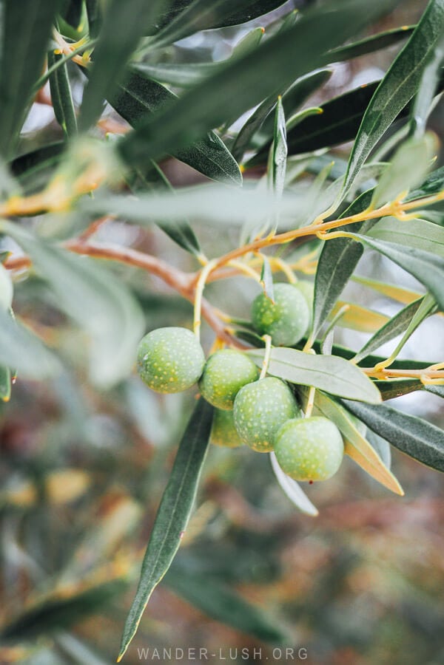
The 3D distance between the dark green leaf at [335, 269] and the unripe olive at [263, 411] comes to 4.2 cm.
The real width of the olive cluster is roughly 4.6 cm.
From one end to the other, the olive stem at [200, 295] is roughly 2.0 cm.
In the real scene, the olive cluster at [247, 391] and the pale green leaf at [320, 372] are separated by 1.8 cm, point to point.
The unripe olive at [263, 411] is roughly 1.7 cm across.
